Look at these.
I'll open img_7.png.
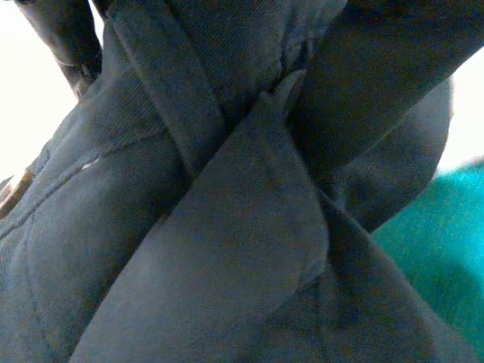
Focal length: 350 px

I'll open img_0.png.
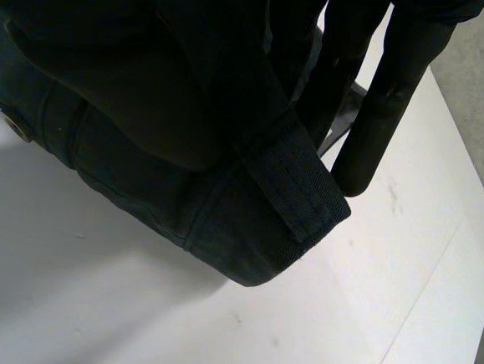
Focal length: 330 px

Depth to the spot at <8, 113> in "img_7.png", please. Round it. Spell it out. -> fifty centimetres
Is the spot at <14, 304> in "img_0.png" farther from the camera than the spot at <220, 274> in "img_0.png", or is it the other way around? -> the spot at <220, 274> in "img_0.png"
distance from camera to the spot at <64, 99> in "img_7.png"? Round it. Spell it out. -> fifty-one centimetres
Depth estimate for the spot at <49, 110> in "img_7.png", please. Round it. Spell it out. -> fifty-one centimetres
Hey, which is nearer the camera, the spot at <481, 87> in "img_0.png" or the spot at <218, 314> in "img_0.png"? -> the spot at <218, 314> in "img_0.png"
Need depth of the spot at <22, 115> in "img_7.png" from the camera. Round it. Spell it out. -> fifty centimetres
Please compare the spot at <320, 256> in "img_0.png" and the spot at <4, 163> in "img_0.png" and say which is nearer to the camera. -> the spot at <4, 163> in "img_0.png"
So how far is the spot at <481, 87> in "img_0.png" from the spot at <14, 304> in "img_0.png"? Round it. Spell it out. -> seventy-five centimetres
